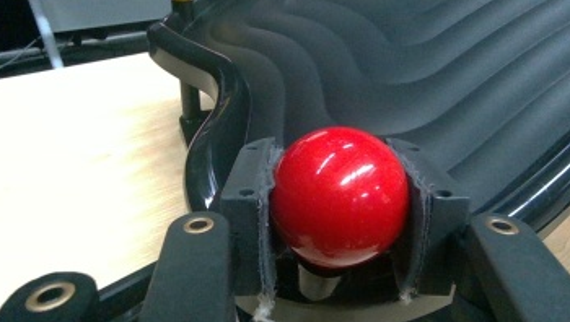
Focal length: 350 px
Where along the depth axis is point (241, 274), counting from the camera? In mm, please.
I'd say 78 mm.
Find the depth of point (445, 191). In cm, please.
I'd say 7.6 cm.
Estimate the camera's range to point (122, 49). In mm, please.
Roughly 1900 mm.
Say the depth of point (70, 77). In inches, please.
About 16.1 in from the camera.
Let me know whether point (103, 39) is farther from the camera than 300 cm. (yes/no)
No.
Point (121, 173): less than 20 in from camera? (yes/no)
Yes.
